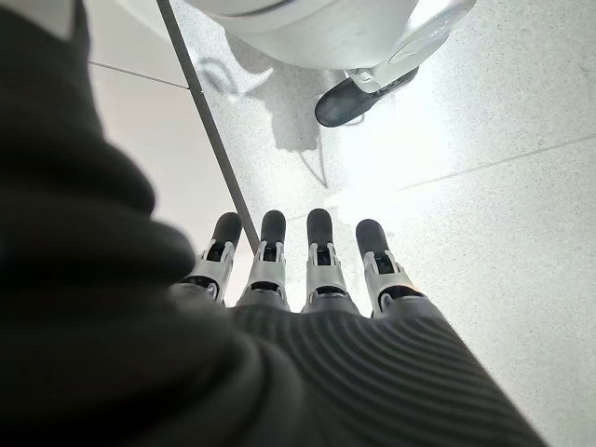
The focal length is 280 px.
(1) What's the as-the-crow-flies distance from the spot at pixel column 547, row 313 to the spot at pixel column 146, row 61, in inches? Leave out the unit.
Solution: 32.0
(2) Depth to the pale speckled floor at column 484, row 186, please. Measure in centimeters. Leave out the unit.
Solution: 49.3
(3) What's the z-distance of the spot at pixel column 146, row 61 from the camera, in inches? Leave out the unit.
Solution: 15.0
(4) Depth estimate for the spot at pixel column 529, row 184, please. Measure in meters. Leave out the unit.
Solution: 0.475
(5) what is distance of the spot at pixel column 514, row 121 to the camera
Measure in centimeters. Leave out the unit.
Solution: 45.4
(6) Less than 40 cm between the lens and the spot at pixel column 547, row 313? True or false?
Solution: false
